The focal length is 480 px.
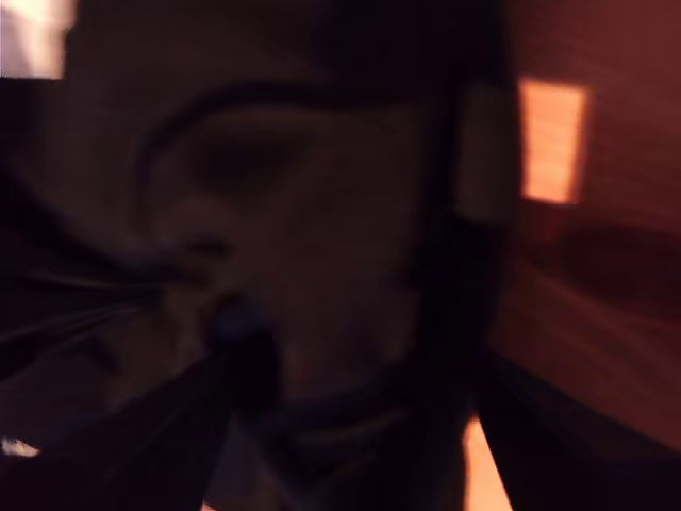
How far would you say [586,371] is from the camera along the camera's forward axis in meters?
0.124

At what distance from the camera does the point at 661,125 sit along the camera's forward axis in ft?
0.344

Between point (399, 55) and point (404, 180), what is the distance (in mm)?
33

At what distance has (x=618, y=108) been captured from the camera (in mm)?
109

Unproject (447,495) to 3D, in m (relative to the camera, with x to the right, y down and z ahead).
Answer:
(0.030, 0.071, 0.144)

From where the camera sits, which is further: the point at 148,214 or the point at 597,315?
the point at 148,214

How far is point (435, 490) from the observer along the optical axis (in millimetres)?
144

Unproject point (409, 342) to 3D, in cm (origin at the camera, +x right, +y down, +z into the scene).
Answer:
(1.9, 2.6, 14.4)

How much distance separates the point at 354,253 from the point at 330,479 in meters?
0.074

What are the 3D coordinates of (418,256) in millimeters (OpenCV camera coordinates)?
(21, 0, 138)

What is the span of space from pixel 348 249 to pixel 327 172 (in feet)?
0.077

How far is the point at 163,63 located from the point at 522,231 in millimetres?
120

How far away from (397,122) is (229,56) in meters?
0.055

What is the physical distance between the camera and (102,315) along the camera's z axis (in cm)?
18.8

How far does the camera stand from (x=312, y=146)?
14.2 centimetres

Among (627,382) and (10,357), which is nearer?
(627,382)

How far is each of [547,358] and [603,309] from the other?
20mm

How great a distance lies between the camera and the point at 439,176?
13.0 cm

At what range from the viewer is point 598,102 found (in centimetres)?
11.1

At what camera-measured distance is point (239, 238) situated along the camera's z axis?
158 mm

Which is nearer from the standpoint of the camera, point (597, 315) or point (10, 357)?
point (597, 315)
